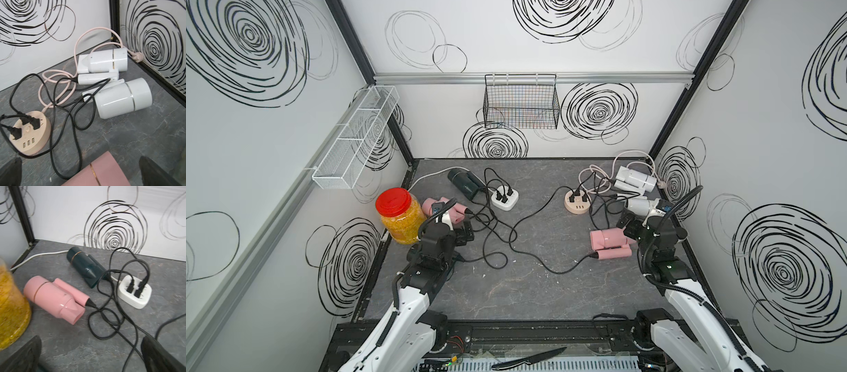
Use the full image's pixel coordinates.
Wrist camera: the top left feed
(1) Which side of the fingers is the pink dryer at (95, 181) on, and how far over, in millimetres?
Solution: right 21 mm
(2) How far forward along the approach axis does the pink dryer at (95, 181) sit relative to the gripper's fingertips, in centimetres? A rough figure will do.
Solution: 5 cm
